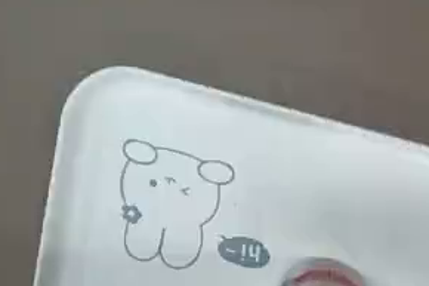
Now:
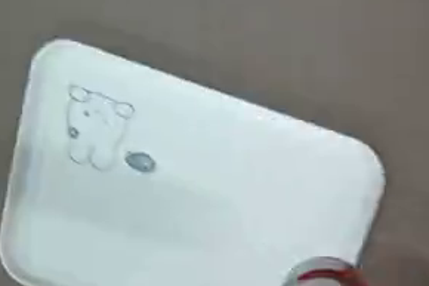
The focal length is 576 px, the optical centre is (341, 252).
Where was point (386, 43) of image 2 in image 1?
out of view
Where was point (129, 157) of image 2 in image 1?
[223, 245]
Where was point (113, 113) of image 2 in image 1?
[197, 178]
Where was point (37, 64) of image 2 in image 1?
[72, 109]
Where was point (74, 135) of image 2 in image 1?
[133, 218]
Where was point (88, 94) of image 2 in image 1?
[154, 151]
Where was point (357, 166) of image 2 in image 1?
out of view
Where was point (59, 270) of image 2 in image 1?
out of view
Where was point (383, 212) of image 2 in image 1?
out of view
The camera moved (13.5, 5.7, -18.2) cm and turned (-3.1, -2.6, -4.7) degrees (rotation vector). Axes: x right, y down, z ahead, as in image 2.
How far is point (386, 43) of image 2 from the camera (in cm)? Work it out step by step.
Same point in image 1: out of view, so can't triangulate
Depth by eye ~ 45.6 cm
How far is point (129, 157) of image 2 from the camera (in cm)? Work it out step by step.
Same point in image 1: (223, 245)
Lens distortion: small
With the camera's turn undone = (223, 245) rotated by (3.1, 2.6, 4.7) degrees = (252, 205)
Parallax in x = 252 - 129 = 123 px
Pixels from centre = 252 - 341 = -89 px
Depth = (focal length * move right - pixels from centre * move ahead) / parallax = (576 * 13.5 - (-89) * (-18.2)) / 123 = (7776 - 1619.8) / 123 = 6156.2 / 123 = 50.1 cm
